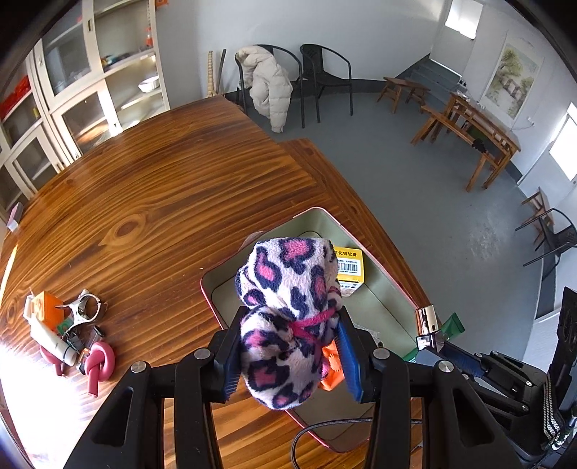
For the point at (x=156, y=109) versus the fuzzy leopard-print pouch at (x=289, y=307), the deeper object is the point at (x=156, y=109).
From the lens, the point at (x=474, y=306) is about 1.089 metres away.
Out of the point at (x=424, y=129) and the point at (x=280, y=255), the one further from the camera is the point at (x=424, y=129).
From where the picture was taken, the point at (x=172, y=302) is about 0.255 metres away.
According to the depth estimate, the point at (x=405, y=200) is 1.454 metres from the camera.
